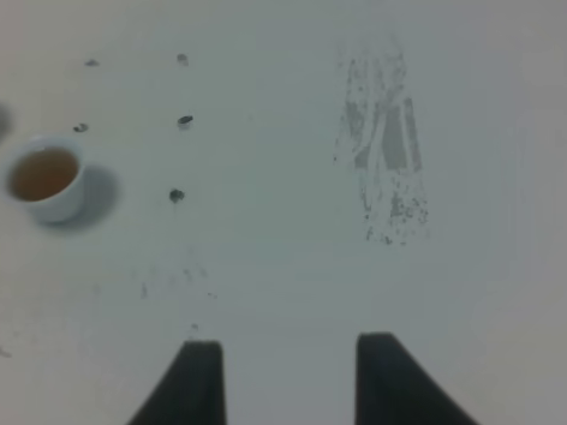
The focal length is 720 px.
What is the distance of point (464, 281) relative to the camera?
41.7 cm

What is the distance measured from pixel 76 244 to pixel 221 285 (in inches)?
4.02

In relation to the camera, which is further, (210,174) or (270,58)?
(270,58)

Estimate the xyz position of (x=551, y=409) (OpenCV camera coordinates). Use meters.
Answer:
(0.132, 0.097, 0.369)

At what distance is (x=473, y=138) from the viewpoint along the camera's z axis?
0.48 m

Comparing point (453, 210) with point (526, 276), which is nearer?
point (526, 276)

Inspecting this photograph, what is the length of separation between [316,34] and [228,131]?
11.7cm

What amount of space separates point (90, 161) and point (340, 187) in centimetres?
17.6

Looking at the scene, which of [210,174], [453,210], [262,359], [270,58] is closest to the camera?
[262,359]

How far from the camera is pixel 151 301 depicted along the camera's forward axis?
1.402 feet

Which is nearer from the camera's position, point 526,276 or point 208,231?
point 526,276

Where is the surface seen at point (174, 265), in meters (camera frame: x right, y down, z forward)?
(-0.067, 0.033, 0.441)

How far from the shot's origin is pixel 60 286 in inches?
17.34

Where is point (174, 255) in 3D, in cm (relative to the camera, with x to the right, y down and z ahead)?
(-6.7, 2.6, 44.6)

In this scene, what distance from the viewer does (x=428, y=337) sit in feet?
1.30

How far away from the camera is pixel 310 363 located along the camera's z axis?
395 mm

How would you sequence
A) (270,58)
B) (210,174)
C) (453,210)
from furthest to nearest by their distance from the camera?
(270,58), (210,174), (453,210)

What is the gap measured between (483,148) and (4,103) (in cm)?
35.3

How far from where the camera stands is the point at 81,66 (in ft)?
1.85

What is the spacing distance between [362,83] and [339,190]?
0.10 m

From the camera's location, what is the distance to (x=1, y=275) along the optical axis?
449mm

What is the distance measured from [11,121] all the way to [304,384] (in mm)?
304

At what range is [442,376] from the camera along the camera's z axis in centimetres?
38.4
